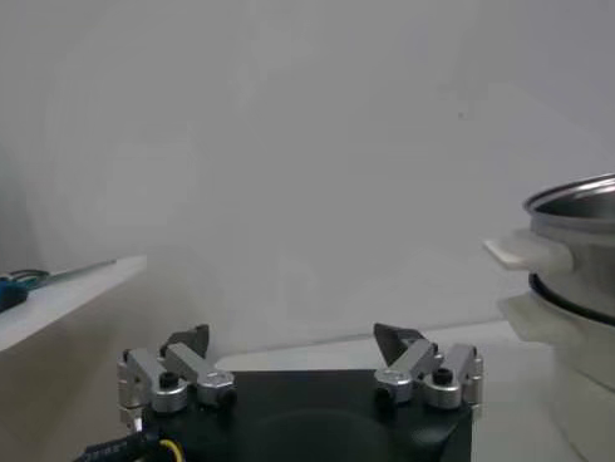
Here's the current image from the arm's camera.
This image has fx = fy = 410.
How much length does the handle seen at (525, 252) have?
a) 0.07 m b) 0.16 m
a) 0.07 m
